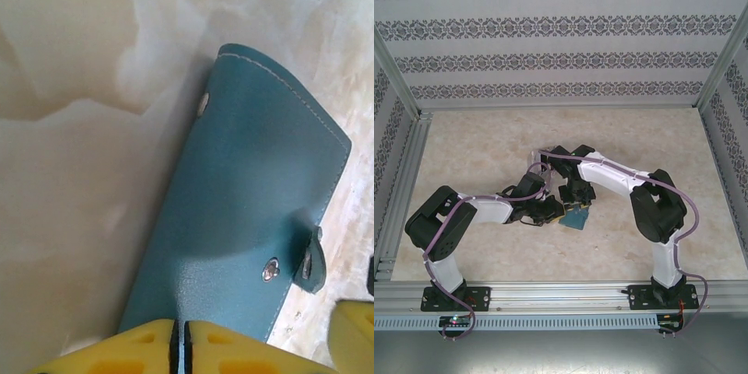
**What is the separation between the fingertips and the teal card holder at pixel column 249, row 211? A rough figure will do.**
roughly 38 mm

